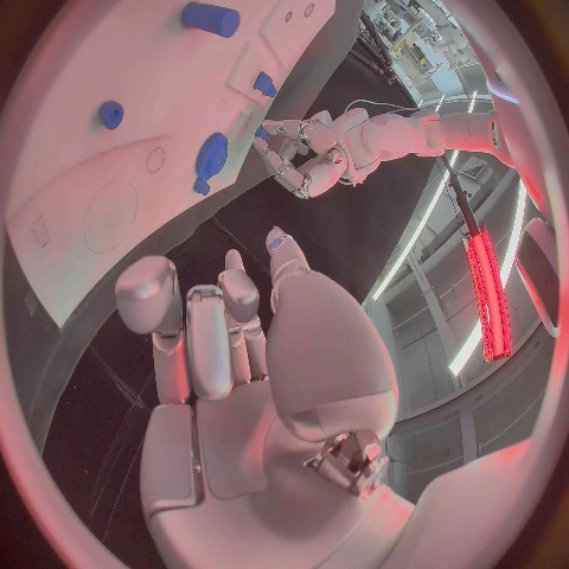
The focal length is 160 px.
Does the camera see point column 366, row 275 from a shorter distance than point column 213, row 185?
No

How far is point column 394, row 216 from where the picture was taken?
Around 0.892m

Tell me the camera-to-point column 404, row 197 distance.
Around 0.808m

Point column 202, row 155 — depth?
Around 0.180m

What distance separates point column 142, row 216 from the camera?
Around 0.144m

